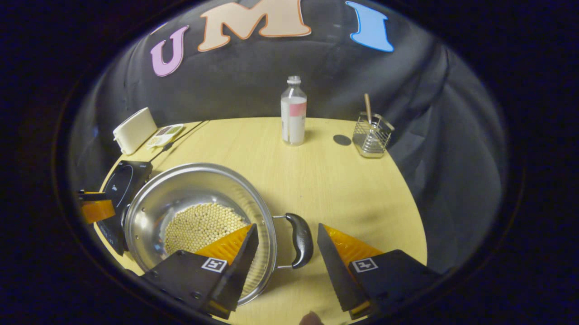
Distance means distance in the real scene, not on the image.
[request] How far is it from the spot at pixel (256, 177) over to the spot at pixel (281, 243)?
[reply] 16.3 centimeters
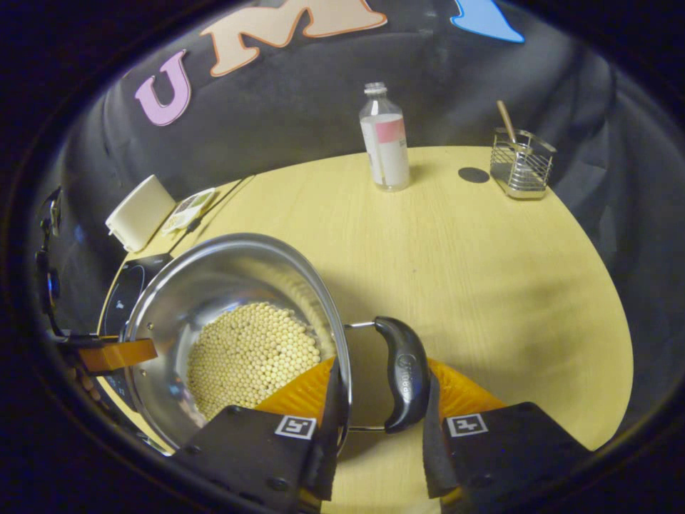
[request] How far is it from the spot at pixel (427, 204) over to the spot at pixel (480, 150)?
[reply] 25.7 centimeters
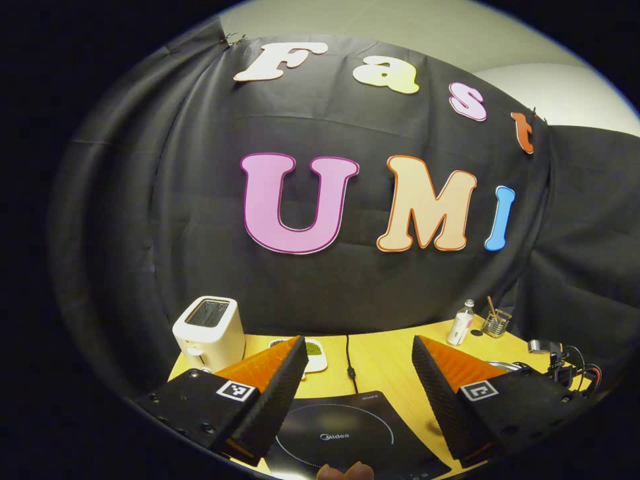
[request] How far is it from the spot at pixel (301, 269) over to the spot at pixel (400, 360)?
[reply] 39.8 centimeters
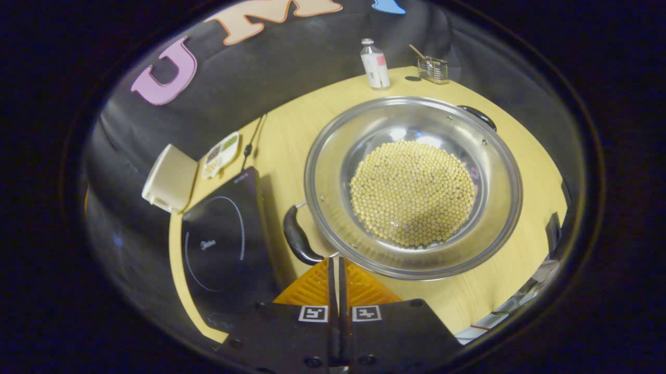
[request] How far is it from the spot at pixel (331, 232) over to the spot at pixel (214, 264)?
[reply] 21.3 centimeters
